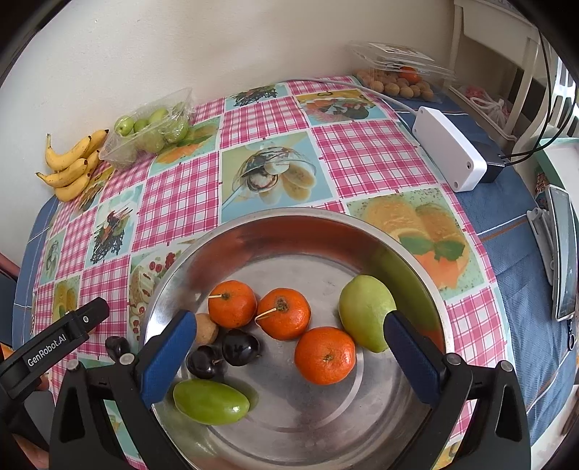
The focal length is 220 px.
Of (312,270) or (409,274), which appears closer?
(409,274)

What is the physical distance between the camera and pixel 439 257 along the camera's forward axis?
0.166m

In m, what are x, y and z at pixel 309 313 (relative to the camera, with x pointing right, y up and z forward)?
(0.014, -0.044, 0.144)

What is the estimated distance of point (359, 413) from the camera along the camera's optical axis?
125mm

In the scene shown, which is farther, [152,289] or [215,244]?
[152,289]

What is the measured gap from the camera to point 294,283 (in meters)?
0.177

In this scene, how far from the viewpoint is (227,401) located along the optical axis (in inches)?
4.73

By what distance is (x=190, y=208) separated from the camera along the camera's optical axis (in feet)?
0.762

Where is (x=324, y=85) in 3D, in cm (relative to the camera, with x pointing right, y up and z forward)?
(6.6, 29.7, 32.0)

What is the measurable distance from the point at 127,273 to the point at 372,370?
26.6cm

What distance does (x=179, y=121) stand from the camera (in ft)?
0.878

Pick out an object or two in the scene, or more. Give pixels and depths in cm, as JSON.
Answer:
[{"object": "oblong glossy green fruit", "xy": [211, 401], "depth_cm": 11.8}, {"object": "smooth pale-green apple", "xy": [366, 311], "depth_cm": 12.8}, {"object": "rough tan ball", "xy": [206, 329], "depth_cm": 15.0}]

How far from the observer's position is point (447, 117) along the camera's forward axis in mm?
255

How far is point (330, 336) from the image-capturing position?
12.7 centimetres

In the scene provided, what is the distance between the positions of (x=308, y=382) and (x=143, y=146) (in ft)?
1.262

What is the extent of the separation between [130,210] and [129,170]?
114 millimetres

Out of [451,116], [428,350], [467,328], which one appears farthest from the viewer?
[451,116]

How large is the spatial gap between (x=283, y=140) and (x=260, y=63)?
8.98 inches
